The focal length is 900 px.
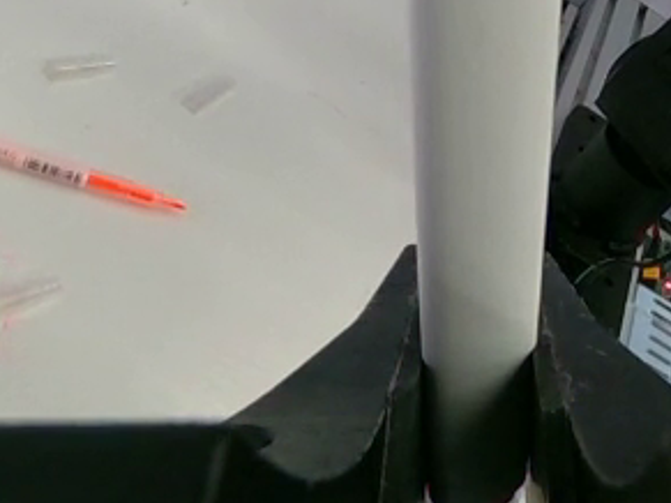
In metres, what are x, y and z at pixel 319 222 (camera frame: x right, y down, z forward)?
(-0.007, -0.015, 0.474)

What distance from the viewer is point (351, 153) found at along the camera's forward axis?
513mm

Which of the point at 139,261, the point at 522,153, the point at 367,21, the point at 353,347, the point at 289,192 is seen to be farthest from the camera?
the point at 367,21

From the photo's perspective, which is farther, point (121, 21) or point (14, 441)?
point (121, 21)

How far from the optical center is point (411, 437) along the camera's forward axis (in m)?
0.104

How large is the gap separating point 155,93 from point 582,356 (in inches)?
16.38

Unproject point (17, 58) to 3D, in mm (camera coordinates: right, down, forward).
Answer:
(-152, -95, 462)

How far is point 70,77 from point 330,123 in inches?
5.46

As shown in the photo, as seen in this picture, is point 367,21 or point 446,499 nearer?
point 446,499

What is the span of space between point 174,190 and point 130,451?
420mm

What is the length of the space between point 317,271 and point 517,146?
382 mm

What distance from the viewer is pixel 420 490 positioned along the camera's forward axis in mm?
120

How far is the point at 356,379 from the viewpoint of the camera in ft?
0.309

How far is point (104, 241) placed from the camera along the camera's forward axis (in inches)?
16.57

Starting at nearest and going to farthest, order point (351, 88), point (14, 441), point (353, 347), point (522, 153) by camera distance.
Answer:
point (14, 441), point (522, 153), point (353, 347), point (351, 88)

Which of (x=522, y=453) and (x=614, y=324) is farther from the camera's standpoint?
(x=614, y=324)

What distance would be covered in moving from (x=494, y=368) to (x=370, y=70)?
48.2 cm

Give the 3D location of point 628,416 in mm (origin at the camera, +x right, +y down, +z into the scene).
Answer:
(26, 15, 80)

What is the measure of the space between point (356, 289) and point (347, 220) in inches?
1.71

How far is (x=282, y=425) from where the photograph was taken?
8.2 centimetres

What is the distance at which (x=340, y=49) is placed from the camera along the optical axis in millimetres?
563

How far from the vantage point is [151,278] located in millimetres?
420

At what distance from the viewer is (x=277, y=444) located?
0.248ft
